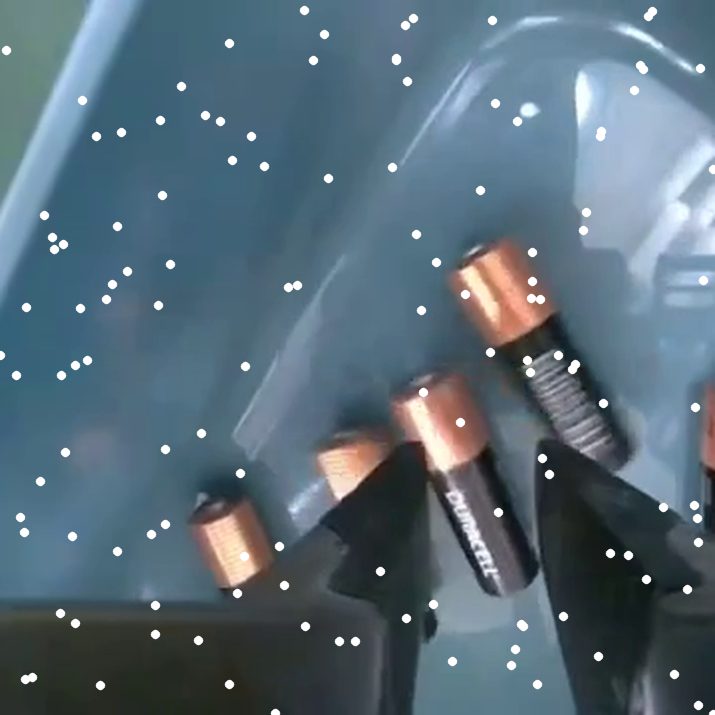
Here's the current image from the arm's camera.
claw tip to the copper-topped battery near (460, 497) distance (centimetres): 1.6
